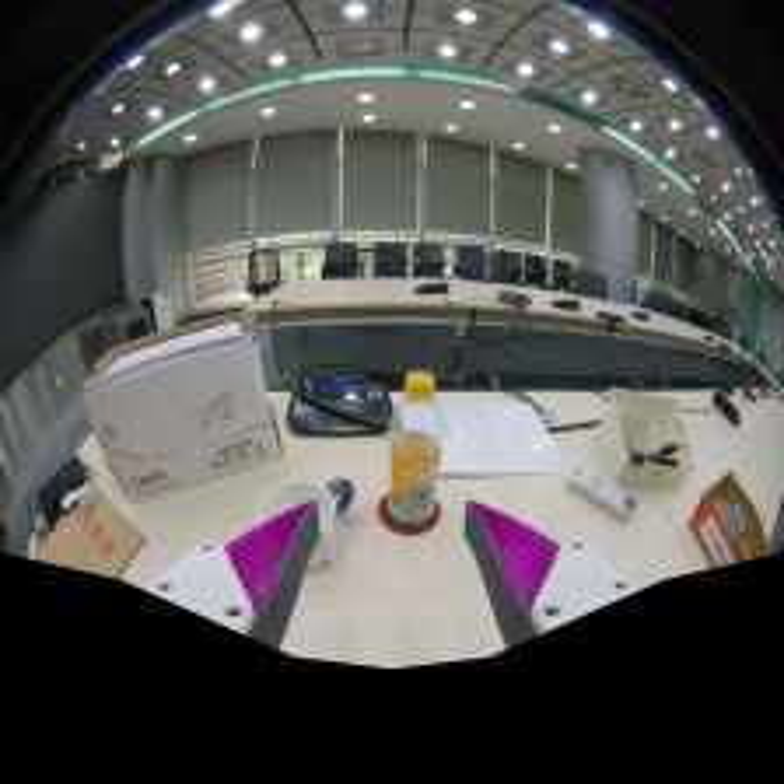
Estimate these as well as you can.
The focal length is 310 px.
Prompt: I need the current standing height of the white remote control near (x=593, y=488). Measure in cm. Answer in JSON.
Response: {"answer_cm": 2.4}

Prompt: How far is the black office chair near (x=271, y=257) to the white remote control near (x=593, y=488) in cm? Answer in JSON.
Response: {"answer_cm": 499.5}

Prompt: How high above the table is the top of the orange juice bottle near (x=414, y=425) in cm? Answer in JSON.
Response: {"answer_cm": 21.4}

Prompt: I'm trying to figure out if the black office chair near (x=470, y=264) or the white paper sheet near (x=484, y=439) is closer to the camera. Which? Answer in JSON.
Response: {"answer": "white paper sheet"}

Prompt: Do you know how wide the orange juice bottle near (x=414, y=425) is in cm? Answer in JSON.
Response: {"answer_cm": 5.0}

